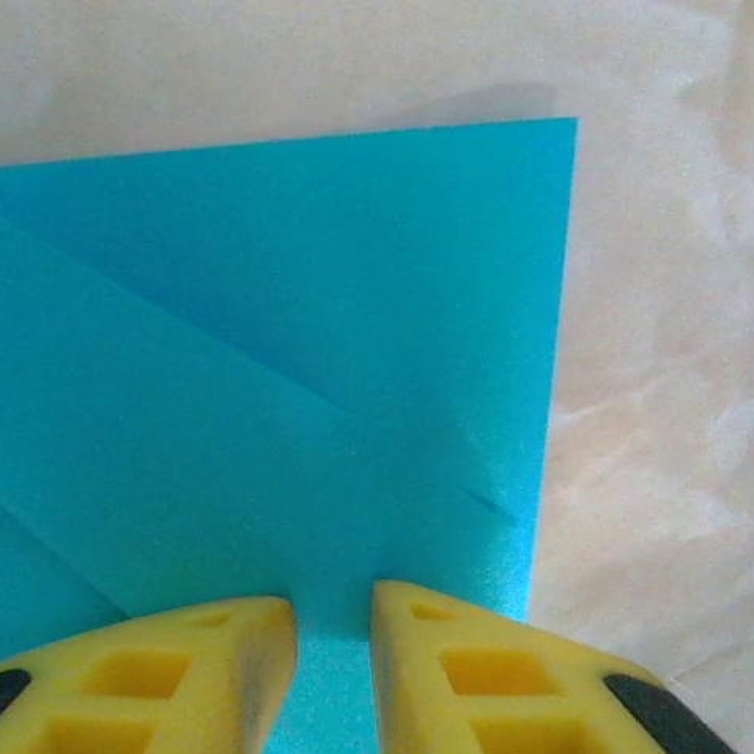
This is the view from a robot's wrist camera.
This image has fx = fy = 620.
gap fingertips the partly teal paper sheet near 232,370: 4 cm
